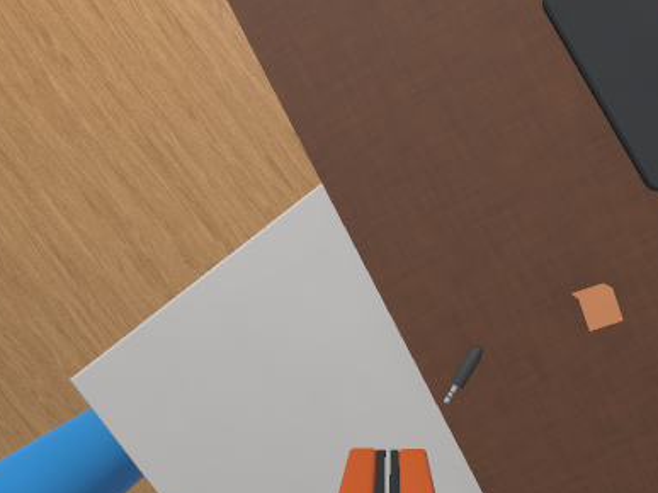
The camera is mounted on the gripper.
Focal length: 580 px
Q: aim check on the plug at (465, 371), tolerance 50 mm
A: no
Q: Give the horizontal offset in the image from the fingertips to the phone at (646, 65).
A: right 153 mm
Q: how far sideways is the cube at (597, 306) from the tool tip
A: right 124 mm
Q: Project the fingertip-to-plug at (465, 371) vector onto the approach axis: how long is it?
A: 251 mm
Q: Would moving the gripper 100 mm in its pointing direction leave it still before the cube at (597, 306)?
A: yes
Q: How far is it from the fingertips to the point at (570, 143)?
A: 302 mm
